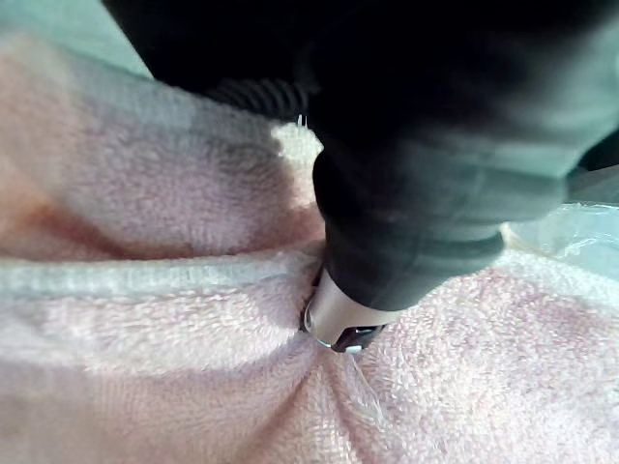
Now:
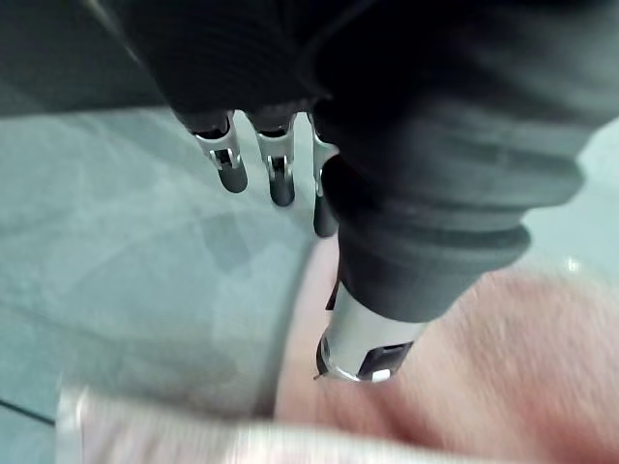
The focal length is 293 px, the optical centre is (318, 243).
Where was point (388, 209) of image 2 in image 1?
on the gripper
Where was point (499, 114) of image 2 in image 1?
on the gripper
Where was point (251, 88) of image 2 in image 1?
on the gripper
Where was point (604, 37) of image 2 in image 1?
on the gripper
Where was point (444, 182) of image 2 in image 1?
on the gripper
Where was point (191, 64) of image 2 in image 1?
on the gripper
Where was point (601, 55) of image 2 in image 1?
on the gripper
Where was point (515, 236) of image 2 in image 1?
on the gripper
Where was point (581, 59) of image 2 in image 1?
on the gripper
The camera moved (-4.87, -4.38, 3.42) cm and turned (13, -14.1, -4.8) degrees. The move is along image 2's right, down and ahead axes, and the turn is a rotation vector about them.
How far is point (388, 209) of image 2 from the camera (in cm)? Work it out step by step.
Match in image 1: it moves with the camera, so can't triangulate
Depth ≈ 5.5 cm
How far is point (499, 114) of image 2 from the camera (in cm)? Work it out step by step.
Match in image 1: it moves with the camera, so can't triangulate
Depth ≈ 4.3 cm
